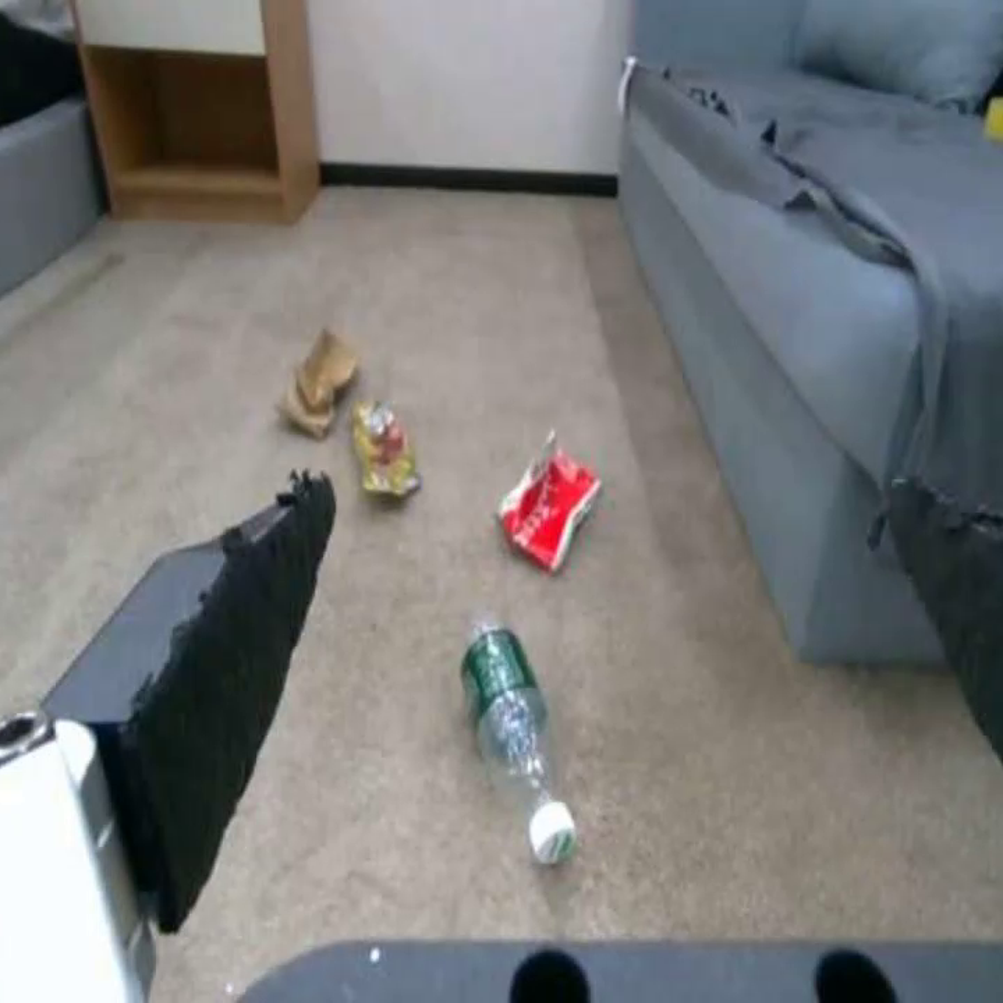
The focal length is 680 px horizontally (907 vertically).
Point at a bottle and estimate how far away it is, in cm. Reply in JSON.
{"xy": [509, 712], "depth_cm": 54.1}
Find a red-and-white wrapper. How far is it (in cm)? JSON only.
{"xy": [550, 503], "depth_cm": 81.1}
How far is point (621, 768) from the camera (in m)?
0.582
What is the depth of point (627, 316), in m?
1.303
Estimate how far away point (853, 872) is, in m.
0.526
